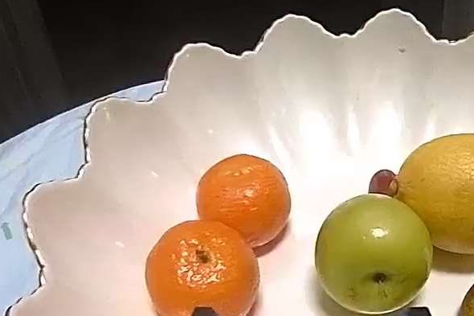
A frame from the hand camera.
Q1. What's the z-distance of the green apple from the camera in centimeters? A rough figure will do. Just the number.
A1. 18

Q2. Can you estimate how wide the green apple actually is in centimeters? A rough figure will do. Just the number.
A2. 5

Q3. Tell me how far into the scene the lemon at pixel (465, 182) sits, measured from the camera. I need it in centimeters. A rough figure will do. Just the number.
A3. 20

